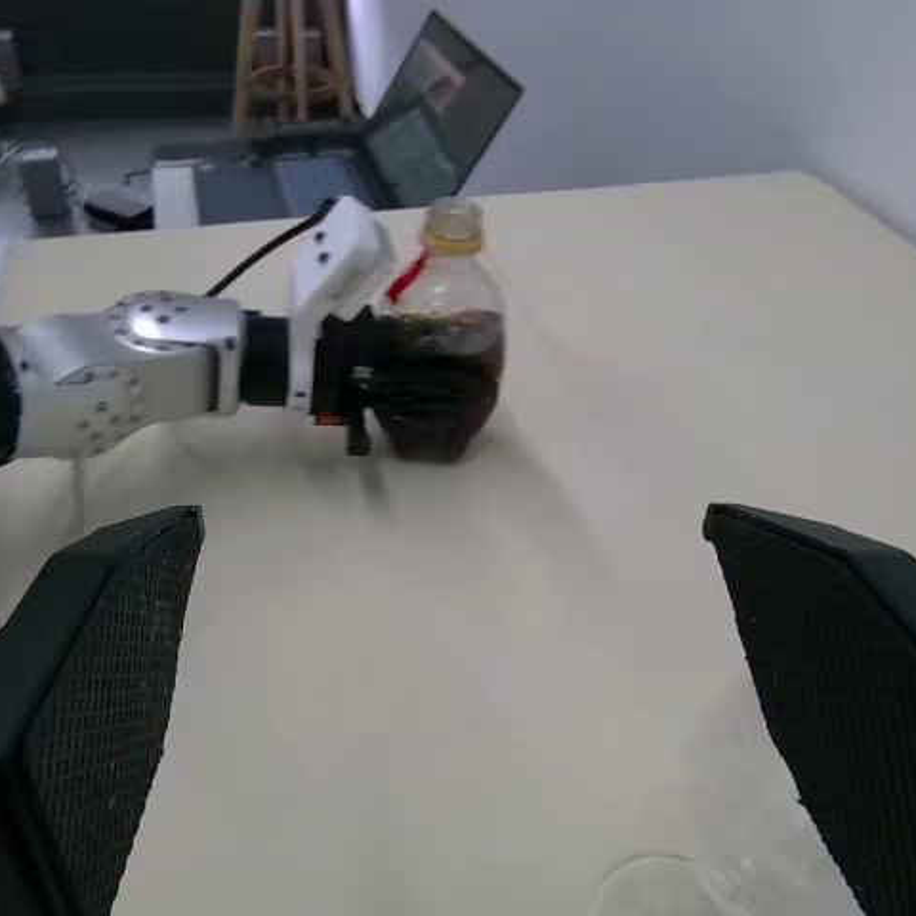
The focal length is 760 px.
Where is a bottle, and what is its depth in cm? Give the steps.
Location: (447, 304)
Edge pixels: (434, 458), (453, 200)
Size in pixels = √((453 - 434)² + (458 - 200)²) = 259 px
Real size ≈ 14.5 cm
Depth = focal length · real size / size in pixels = 760 · 14.5 / 259 = 42.5 cm
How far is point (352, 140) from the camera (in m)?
1.088
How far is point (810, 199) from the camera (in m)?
0.715
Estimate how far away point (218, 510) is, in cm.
41.8
